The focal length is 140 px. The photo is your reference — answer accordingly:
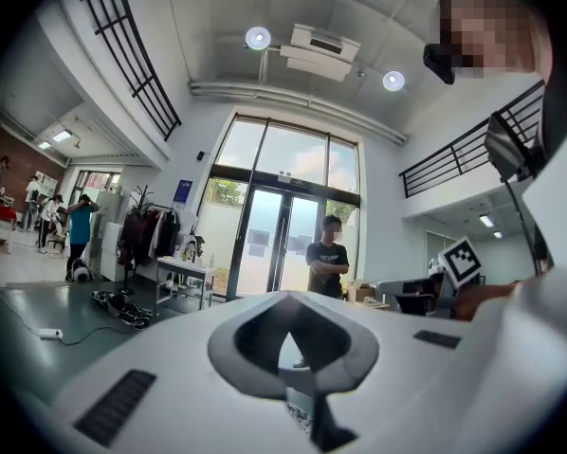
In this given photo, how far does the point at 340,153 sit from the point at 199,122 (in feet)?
11.65

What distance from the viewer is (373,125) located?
289.1cm

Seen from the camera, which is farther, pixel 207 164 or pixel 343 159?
pixel 343 159

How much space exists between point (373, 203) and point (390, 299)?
6.570 ft

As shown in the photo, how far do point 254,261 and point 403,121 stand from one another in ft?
17.66

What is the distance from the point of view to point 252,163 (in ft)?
9.62

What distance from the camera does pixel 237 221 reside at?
2702 millimetres

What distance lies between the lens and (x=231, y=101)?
9.172 feet

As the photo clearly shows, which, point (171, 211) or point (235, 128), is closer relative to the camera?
point (171, 211)

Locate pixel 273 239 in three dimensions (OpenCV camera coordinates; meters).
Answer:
(-0.192, 0.238, 2.742)

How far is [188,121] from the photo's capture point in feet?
8.38

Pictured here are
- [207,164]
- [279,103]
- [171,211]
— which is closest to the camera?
[171,211]

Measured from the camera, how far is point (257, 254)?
265.7cm

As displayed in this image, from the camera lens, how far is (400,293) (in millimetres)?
194

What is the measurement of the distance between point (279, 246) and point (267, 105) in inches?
133.77

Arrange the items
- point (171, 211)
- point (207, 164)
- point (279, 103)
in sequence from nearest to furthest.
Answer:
point (171, 211), point (207, 164), point (279, 103)

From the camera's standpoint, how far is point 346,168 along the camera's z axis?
327.3 cm

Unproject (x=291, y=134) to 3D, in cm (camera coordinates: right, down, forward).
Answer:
(18.6, -234.0, 320.6)

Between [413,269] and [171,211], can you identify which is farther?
[413,269]

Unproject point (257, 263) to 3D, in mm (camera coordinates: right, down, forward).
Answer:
(-489, 694, 2629)

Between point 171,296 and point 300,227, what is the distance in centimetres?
247.5

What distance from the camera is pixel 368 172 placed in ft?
9.65

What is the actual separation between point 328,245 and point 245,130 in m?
3.38
